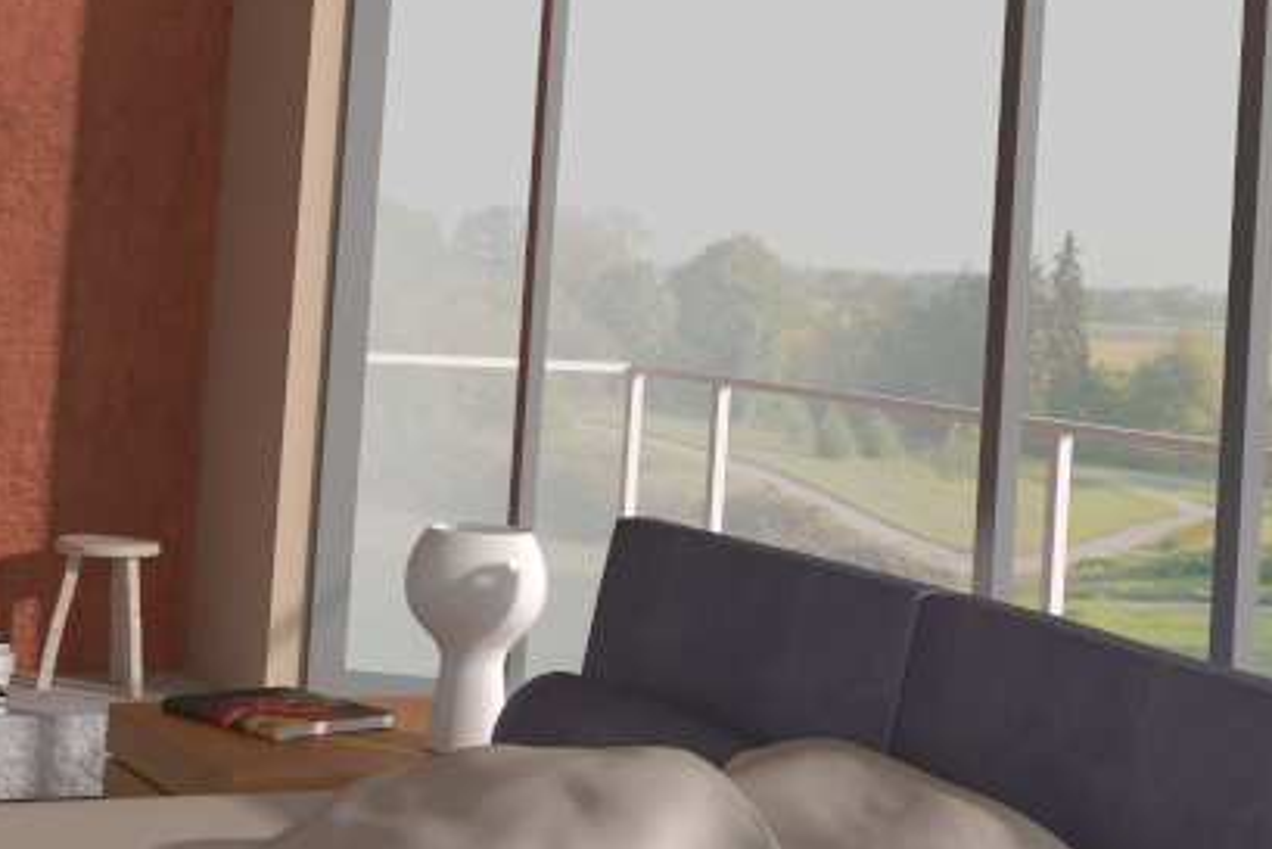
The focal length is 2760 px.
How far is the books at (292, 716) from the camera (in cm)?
441.0
